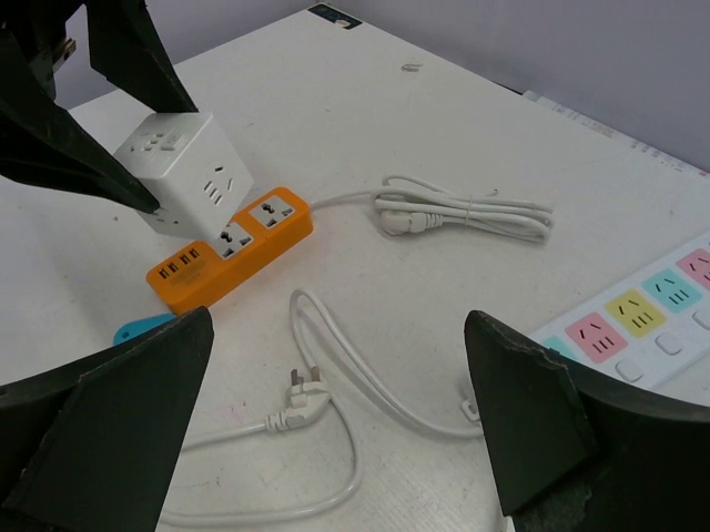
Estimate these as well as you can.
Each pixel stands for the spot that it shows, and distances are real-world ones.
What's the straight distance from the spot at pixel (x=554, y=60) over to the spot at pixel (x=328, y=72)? about 0.301 meters
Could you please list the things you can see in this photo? I can see an orange power strip, a white power strip with colourful sockets, a white cube-shaped socket block, white cables with plugs, a small blue object and black gripper fingers, all on or above a white table.
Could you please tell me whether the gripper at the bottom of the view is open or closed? The gripper at the bottom of the view is open, with its two fingers spread wide apart.
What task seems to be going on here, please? It looks as though a second gripper is picking up or moving a white cube-shaped socket block above a table of power strips and cables.
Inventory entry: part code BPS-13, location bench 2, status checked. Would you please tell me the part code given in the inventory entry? The part code given in the entry is BPS-13.
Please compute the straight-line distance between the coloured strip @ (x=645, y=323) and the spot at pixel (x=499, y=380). about 0.285 meters
